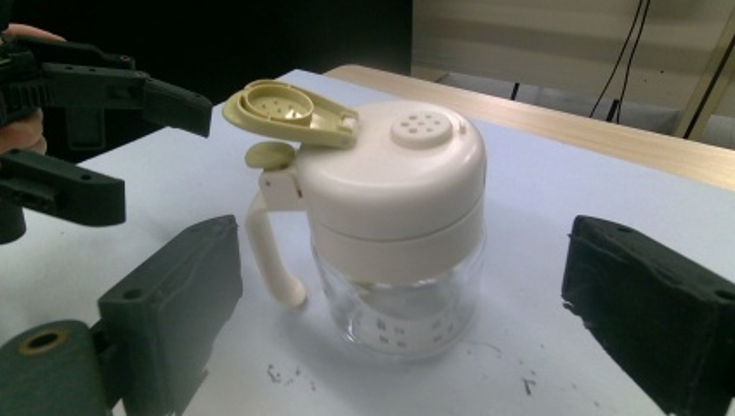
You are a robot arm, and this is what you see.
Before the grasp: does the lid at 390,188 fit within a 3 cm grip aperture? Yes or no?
no
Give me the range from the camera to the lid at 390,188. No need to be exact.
13 cm
